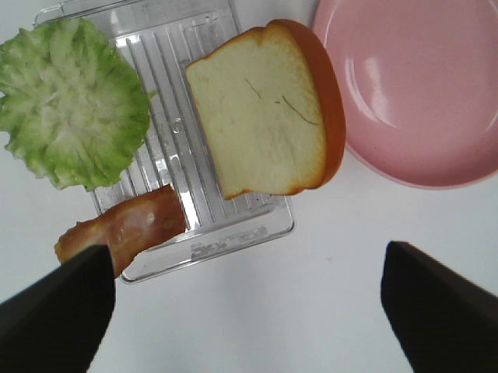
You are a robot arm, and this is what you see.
### For alignment with the bacon strip, is a left correction of the hand required? Answer yes or no.
Yes

### How far should the end effector advance along its axis to be level with the plate seen at [415, 61]? I need it in cm.
Approx. 23.2 centimeters

### Based on this wrist cam shot, is the tray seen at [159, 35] left of where the TCP is now? Answer yes or no.
Yes

